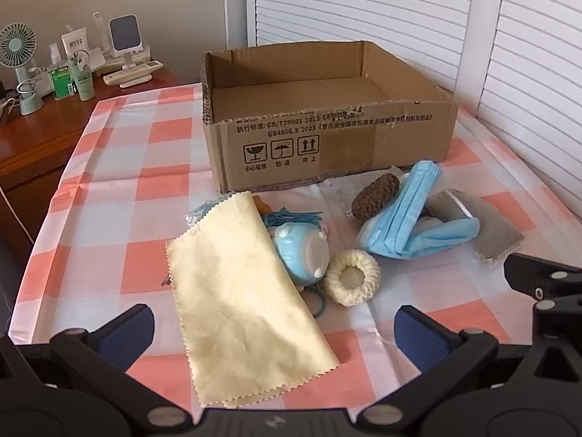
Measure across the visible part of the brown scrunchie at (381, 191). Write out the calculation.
Actual size: about 4.8 cm
Edge pixels: (354, 216), (396, 177)
Size in pixels = sqrt((396 - 354)^2 + (216 - 177)^2) = 57 px
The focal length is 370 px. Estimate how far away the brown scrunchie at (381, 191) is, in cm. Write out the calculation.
Depth = focal length * actual size / size in pixels = 370 * 4.8 / 57 = 31.2 cm
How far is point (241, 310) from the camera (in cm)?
25.1
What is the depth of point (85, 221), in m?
0.325
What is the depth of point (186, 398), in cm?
20.6
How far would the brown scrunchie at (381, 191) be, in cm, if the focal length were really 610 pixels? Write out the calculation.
Depth = focal length * actual size / size in pixels = 610 * 4.8 / 57 = 51.4 cm
